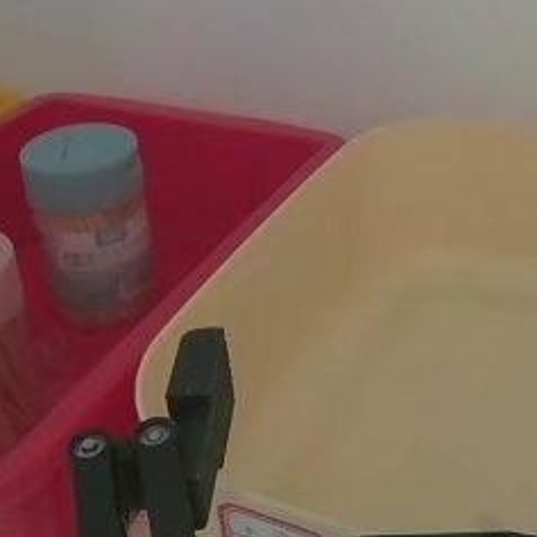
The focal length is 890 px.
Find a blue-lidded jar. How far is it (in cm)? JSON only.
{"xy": [78, 168], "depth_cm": 36.1}
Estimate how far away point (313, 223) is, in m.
0.367
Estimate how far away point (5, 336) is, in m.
0.302
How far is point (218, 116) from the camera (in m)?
0.443
